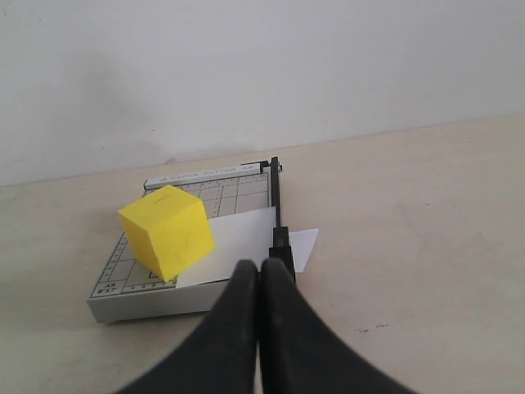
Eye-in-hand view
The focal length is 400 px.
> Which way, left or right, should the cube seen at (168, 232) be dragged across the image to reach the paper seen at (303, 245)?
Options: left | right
right
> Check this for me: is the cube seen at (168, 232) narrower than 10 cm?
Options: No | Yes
Yes
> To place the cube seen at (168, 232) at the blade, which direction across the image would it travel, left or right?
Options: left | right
right
